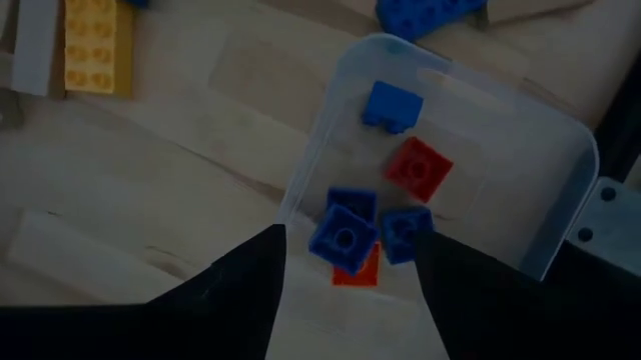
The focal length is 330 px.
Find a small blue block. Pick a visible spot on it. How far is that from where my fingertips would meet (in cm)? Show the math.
Where the fingertips would meet: pixel (354, 237), depth: about 10.9 cm
Small blue block: pixel (404, 223), depth: about 21.6 cm
Ahead = object depth - fingertip depth = 21.6 - 10.9 = 10.7 cm
Right of the fingertips: about 4.3 cm
Down from the fingertips: about 0.9 cm
Total distance = sqrt(ahead^2 + right^2 + down^2) = sqrt(10.7^2 + 4.3^2 + 0.9^2) = 11.6 cm
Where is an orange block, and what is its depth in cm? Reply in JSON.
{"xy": [366, 279], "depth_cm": 21.9}
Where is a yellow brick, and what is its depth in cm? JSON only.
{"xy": [98, 19], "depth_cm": 20.7}
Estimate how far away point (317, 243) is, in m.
0.195
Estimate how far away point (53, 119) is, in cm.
23.1
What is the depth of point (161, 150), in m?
0.234
